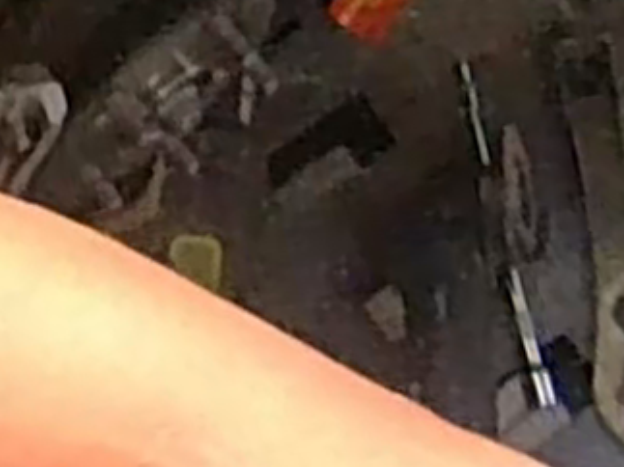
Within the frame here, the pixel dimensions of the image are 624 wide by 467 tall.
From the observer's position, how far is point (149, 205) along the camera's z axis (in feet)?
3.61

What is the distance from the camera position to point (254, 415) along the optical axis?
1.070 ft

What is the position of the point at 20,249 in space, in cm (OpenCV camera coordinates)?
(-6.6, 0.4, 34.4)

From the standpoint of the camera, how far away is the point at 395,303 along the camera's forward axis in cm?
113.9

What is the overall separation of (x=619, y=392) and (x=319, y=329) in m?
0.24

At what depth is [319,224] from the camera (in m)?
1.15

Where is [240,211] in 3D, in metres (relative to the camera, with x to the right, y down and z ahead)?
(-0.053, -0.017, 1.134)

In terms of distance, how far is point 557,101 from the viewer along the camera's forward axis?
4.119 ft

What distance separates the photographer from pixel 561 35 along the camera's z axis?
1.27m

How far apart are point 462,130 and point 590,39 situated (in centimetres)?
15.0

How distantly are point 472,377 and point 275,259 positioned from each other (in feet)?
0.56

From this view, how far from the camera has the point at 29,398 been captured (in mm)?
325

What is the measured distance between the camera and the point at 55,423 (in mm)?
325

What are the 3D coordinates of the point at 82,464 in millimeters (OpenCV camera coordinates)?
(-49, 50, 326)

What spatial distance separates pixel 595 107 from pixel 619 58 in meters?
0.05

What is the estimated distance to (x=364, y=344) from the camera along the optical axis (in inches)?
45.10
